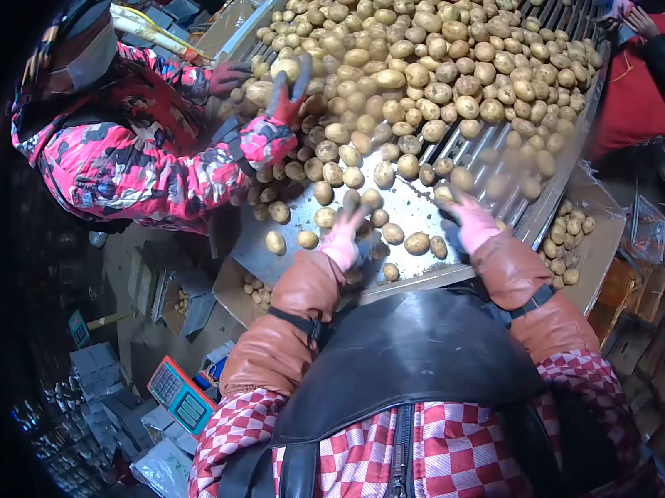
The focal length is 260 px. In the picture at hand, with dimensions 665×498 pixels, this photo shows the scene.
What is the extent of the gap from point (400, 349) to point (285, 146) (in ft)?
1.270

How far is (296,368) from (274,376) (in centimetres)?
3.9

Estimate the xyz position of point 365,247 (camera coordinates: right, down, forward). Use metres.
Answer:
(0.060, -0.004, 0.468)

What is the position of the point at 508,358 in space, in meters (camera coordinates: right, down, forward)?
(0.162, 0.106, 0.183)

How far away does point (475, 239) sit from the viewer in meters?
0.367

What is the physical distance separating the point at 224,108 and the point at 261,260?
46.6 centimetres

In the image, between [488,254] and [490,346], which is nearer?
[490,346]

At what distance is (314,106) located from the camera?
1.814 ft

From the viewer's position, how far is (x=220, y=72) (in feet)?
1.948

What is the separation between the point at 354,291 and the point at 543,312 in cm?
42.2

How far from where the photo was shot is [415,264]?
1.821ft

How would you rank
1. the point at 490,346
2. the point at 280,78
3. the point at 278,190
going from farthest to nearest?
the point at 278,190 → the point at 280,78 → the point at 490,346

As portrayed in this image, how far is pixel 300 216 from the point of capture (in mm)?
634

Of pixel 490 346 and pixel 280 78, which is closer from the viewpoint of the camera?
pixel 490 346

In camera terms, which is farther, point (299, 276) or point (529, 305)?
point (299, 276)

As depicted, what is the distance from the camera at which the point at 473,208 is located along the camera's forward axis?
403mm

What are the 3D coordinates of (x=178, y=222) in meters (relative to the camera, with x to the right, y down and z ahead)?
(-0.431, -0.071, 0.615)

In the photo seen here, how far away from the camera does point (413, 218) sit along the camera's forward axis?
54.6cm

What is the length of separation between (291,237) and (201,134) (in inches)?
15.50

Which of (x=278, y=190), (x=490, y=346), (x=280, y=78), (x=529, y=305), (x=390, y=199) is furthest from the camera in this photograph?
(x=278, y=190)

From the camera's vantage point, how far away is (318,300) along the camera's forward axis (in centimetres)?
40.2

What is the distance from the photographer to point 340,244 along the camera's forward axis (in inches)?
18.23

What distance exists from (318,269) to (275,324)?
0.113 meters
